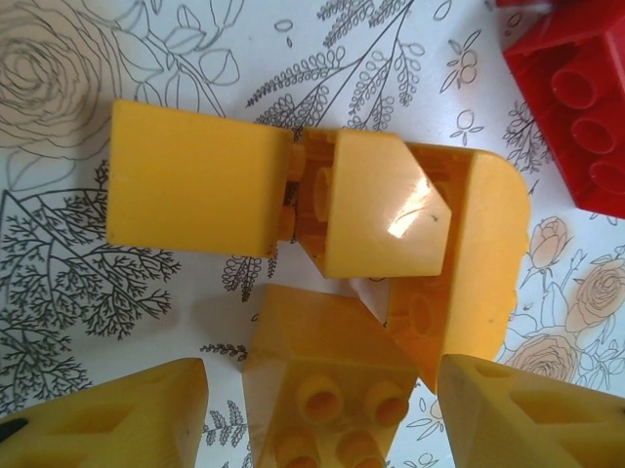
1. What is the Euclidean distance from the gripper fingertips to the yellow brick? Report lengths in centimeters. Digits only.
1.5
